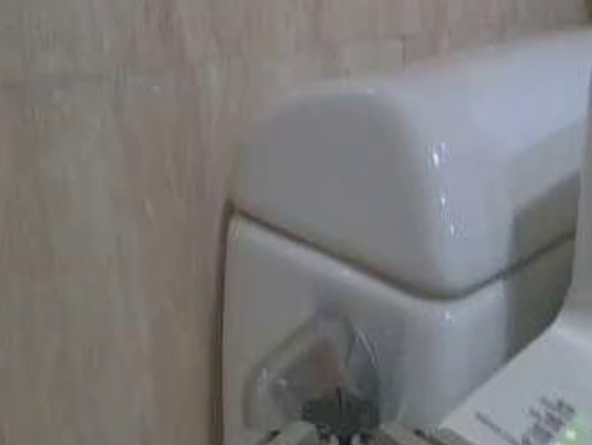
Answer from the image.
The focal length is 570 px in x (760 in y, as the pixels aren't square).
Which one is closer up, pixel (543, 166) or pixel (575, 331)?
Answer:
Pixel (575, 331)
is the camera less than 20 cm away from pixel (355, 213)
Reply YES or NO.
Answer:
NO
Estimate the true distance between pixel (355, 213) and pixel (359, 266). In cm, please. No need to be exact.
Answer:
2 cm
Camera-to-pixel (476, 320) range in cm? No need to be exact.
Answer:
22 cm
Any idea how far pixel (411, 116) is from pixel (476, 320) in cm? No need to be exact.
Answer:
7 cm
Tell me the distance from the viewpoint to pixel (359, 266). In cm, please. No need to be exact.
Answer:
25 cm
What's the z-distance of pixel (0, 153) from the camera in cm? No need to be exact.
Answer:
25 cm
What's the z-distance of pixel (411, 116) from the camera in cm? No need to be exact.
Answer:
23 cm
